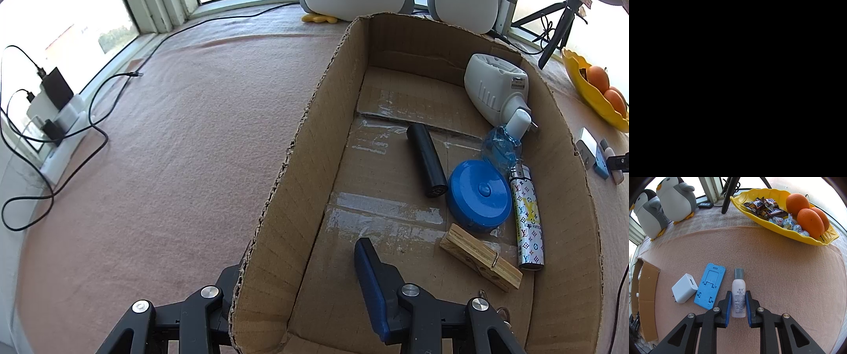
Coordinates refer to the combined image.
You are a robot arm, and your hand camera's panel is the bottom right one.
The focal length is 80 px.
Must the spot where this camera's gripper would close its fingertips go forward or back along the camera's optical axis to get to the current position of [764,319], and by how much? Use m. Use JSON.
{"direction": "back", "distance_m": 0.067}

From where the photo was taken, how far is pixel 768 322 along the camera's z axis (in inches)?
2.30

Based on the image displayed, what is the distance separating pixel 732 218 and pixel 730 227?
0.123 ft

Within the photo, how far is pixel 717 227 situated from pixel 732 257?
0.10 m

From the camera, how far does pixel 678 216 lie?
18.7cm

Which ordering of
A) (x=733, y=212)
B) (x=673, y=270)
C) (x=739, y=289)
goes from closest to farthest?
(x=739, y=289) → (x=673, y=270) → (x=733, y=212)

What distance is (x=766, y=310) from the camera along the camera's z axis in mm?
75

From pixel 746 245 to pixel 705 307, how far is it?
0.13 m

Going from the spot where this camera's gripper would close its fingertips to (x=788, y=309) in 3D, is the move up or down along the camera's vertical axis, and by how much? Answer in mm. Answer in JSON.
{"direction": "down", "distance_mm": 26}

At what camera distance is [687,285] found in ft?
0.39

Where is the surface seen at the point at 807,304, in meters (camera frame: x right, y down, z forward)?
(0.127, 0.060, 0.107)

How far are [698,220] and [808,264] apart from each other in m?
0.30

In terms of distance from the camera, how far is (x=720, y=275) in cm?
13.5

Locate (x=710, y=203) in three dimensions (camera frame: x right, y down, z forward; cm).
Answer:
(-9.5, -23.4, 20.8)

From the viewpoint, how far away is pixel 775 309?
0.12m

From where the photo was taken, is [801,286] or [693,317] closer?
[693,317]

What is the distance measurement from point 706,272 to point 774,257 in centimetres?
12.2

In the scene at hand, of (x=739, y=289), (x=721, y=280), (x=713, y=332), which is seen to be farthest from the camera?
(x=721, y=280)

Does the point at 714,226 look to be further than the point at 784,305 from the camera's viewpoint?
Yes

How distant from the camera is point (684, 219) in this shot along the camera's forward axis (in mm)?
219

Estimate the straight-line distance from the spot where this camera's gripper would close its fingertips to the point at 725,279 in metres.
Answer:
0.03

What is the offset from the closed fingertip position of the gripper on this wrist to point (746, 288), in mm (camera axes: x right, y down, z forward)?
(11, -10, 0)

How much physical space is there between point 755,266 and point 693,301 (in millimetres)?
128

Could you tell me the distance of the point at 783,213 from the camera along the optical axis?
147 mm

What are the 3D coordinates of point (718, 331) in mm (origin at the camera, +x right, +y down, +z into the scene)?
(-35, 102, 114)

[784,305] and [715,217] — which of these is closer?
[784,305]

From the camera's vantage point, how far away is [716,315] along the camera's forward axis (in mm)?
70
